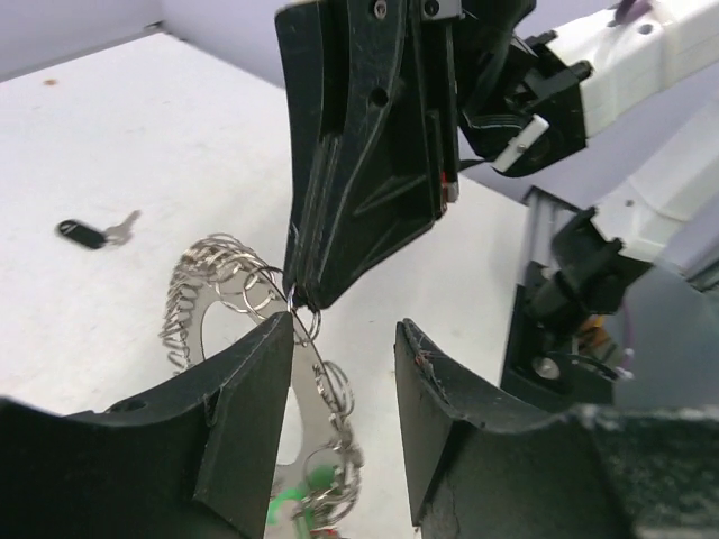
> Which side, right or left, should the arm veer to deliberately nudge the black-tagged key at (71, 229)? Format: JSON
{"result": "left"}
> If a rail moved the gripper sideways until it reached the silver key at (118, 235), would it carry the gripper right or left in the camera image? Format: JSON
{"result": "left"}
